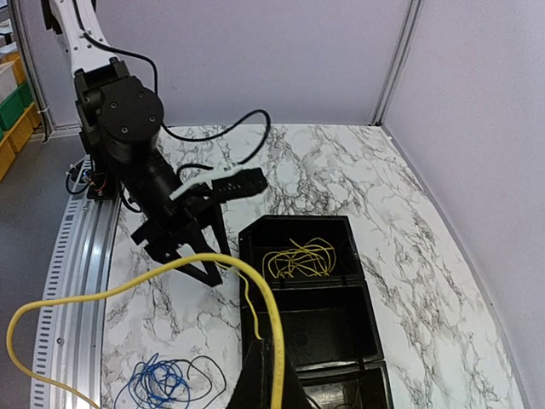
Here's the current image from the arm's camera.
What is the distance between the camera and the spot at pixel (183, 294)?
Roughly 0.437 m from the viewpoint.
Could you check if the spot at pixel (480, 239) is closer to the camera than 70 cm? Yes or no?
Yes.
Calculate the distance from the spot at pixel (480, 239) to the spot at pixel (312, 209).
Just about 0.382 m.
